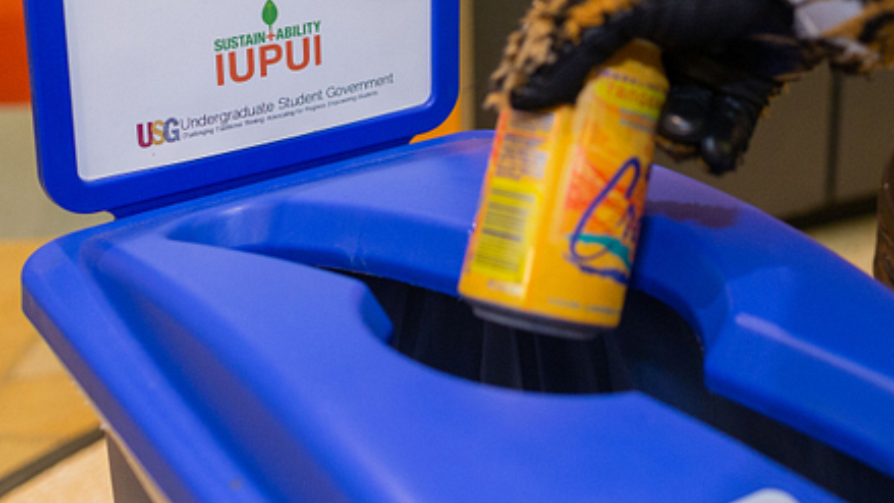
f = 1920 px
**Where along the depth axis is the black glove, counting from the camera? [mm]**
884

